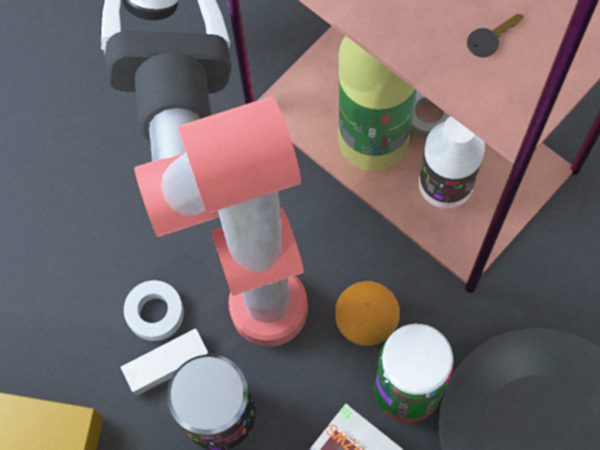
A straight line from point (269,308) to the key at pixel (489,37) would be 0.339 meters long.
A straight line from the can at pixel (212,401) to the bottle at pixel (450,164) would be 0.322 meters long.
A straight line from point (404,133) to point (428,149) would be 0.051 meters long.
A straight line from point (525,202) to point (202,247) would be 0.345 meters long.
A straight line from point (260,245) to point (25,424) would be 0.354 meters long.
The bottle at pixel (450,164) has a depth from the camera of 1.047 meters.
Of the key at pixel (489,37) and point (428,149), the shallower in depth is the key at pixel (489,37).
